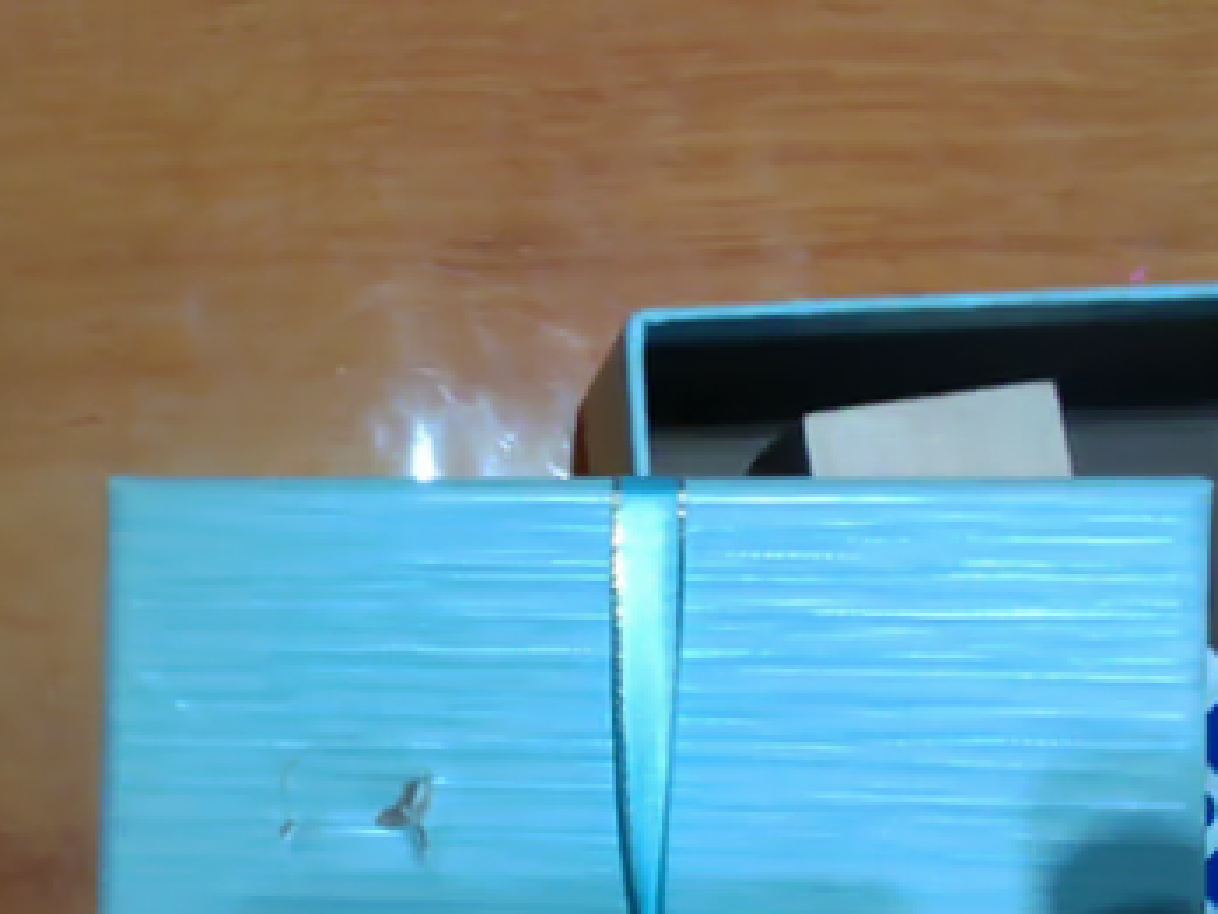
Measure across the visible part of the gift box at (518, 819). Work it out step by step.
Physical size ≈ 12.3 cm
Edge pixels: (106, 819), (1205, 819)
Size in pixels = 1205 - 106 = 1099 px
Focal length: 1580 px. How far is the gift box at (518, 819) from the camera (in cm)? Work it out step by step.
Depth = focal length · physical size / size in pixels = 1580 · 12.3 / 1099 = 17.7 cm
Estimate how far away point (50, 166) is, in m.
0.363
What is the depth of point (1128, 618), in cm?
17.8
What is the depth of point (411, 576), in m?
0.181
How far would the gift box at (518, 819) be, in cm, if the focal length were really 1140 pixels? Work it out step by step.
Depth = focal length · physical size / size in pixels = 1140 · 12.3 / 1099 = 12.8 cm
